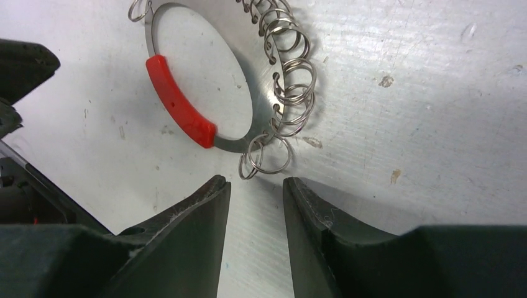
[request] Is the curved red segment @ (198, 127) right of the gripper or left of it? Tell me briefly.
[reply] Pretty sure it's left.
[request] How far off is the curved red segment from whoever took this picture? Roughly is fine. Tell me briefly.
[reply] It's about 7 inches away.
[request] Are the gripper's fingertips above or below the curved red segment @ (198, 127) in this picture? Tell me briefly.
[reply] The gripper's fingertips appear below the curved red segment @ (198, 127) in the picture.
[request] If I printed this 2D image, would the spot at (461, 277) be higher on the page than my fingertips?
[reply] No.
